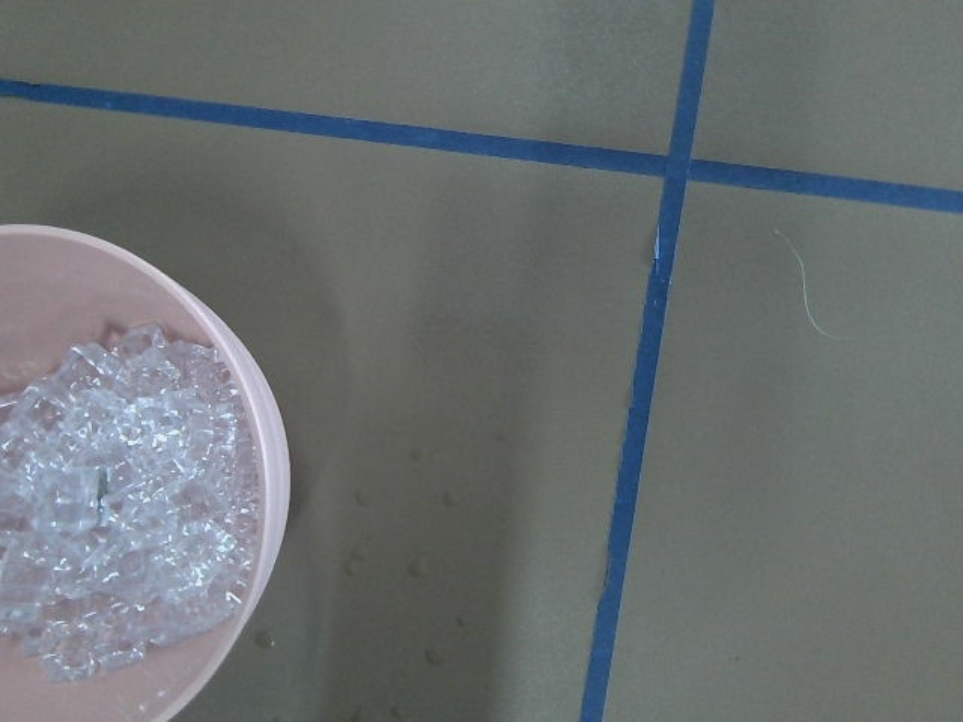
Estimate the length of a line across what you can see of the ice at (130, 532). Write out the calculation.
True size ≈ 14.8 cm
Opposite edges: (130, 331), (130, 662)
Size in pixels = 662 - 331 = 331 px
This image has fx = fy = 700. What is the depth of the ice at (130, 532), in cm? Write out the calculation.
Depth = focal length · true size / size in pixels = 700 · 14.8 / 331 = 31.3 cm
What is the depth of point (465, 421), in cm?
33.4
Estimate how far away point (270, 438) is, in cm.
25.6
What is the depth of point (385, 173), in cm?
34.2
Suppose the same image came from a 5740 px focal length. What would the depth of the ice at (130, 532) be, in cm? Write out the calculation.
Depth = focal length · true size / size in pixels = 5740 · 14.8 / 331 = 256.7 cm
